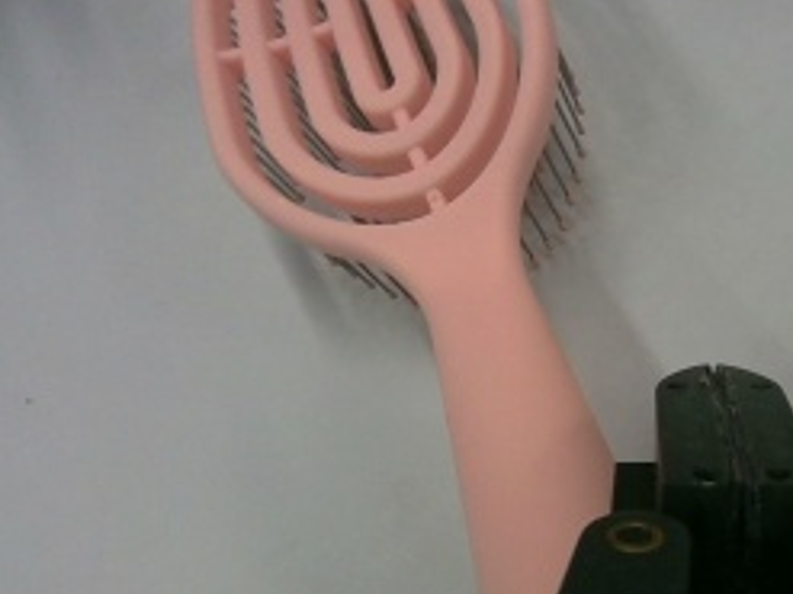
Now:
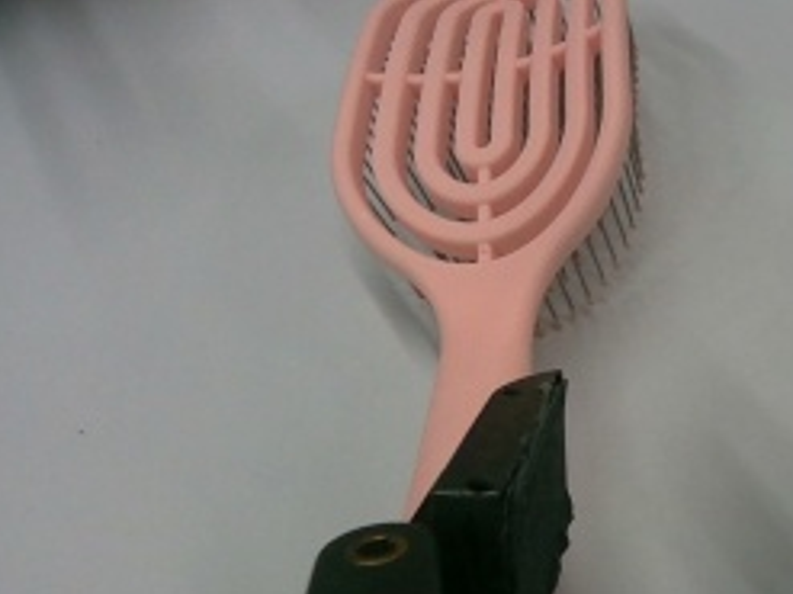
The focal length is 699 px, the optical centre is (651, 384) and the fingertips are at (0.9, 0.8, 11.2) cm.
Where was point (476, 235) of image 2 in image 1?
[418, 184]
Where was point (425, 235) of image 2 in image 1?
[356, 201]
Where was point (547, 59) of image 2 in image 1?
out of view
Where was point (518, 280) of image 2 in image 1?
[486, 219]
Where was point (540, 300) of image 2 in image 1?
[518, 234]
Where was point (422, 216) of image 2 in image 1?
[344, 182]
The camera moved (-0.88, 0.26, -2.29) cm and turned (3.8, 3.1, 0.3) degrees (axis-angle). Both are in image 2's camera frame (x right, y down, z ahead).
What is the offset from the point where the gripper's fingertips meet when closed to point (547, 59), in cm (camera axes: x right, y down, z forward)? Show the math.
In image 1: out of view, so can't triangulate
Estimated depth ≈ 16.6 cm
Right of the camera = (x − centre x) × depth / focal length = (547 − 651) × 16.6 / 699 = -2.5 cm
Down from the camera = (y − centre y) × depth / focal length = (59 − 384) × 16.6 / 699 = -7.7 cm
From the fingertips = (right, down, depth) − fingertips = (-2.5, -7.7, 16.6) − (0.9, 0.8, 11.2) = (-3.4, -8.5, 5.4) cm
Between the fingers? no
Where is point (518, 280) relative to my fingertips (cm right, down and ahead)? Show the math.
In image 1: (486, 219)
Lens distortion: small
Corrected for the turn = (486, 219) rotated by (-3.8, -3.1, -0.3) degrees = (447, 266)
Parallax in x = 447 − 518 = -71 px
Pixels from centre = 447 − 651 = -204 px
Depth = (focal length × move right − pixels from centre × move ahead) / parallax = (699 × (-0.88) − (-204) × (-2.29)) / (-71) = (-615.12 − 467.16) / (-71) = -1082.28 / (-71) = 15.2 cm
Right of the camera = (x − centre x) × depth / focal length = (518 − 651) × 15.2 / 699 = -2.9 cm
Down from the camera = (y − centre y) × depth / focal length = (280 − 384) × 15.2 / 699 = -2.3 cm
From the fingertips = (right, down, depth) − fingertips = (-2.9, -2.3, 15.2) − (0.9, 0.8, 11.2) = (-3.8, -3.1, 4.0) cm
Between the fingers? no
